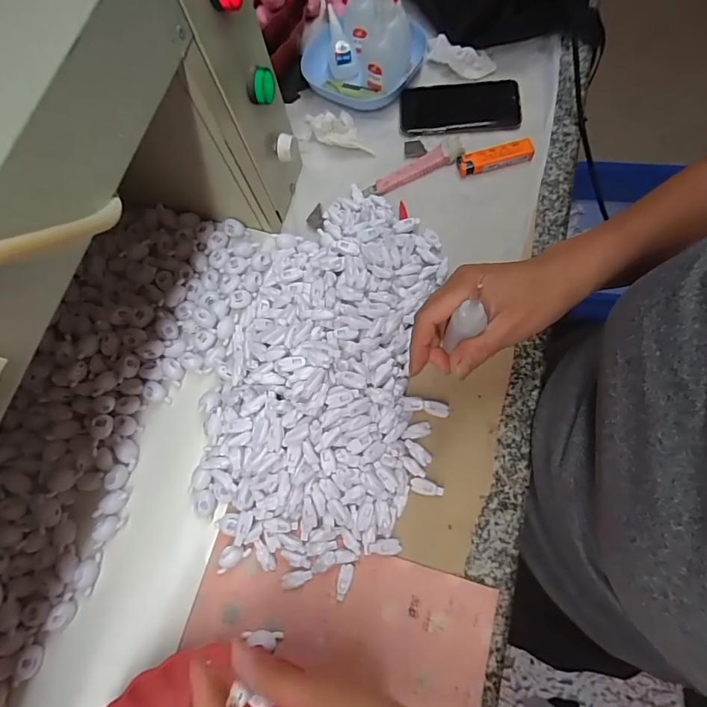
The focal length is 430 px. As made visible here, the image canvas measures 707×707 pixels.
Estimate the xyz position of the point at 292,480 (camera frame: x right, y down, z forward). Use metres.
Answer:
(-0.053, 0.110, 0.374)

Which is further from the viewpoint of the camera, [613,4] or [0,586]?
[613,4]

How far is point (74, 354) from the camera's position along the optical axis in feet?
1.347

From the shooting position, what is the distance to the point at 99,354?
16.68 inches

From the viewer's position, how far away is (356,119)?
51.6 cm

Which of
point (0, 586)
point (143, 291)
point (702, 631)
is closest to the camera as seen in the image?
point (702, 631)

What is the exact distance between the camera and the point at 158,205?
475 millimetres

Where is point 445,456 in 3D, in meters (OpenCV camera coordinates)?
(0.084, 0.095, 0.395)

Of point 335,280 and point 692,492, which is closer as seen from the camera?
point 692,492

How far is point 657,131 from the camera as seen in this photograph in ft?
3.470

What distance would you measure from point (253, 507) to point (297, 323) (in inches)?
6.74

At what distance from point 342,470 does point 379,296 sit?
163 mm

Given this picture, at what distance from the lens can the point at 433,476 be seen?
391mm

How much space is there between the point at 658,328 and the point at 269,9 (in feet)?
1.655

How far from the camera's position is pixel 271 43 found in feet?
1.586

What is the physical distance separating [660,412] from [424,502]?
20.5 centimetres

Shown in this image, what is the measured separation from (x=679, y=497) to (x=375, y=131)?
0.466 meters

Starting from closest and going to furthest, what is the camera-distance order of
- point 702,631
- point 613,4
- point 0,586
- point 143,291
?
point 702,631, point 0,586, point 143,291, point 613,4

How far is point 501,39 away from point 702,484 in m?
0.523

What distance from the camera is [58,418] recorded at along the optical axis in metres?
0.406

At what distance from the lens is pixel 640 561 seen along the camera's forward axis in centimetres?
23.0

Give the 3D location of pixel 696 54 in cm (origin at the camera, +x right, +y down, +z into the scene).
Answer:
(75.2, -65.6, 94.1)

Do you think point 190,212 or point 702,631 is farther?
point 190,212
